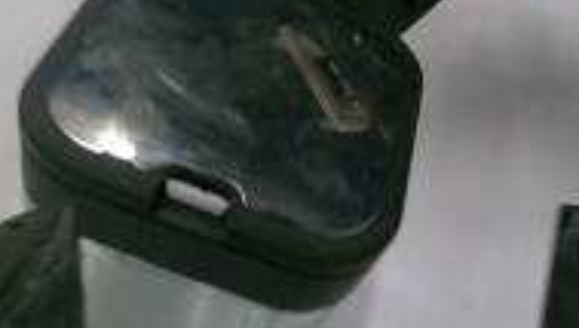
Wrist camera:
1. What's the depth to the point at [577, 151]? I need it in metres.
0.300 m
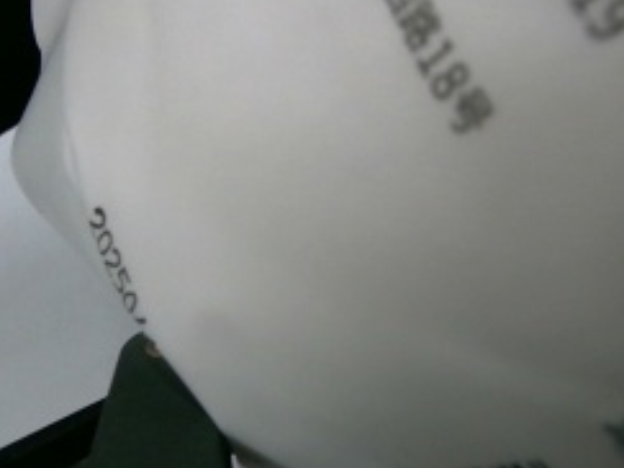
2. What's the depth to the point at [24, 199]? I need it in metres.
0.295 m
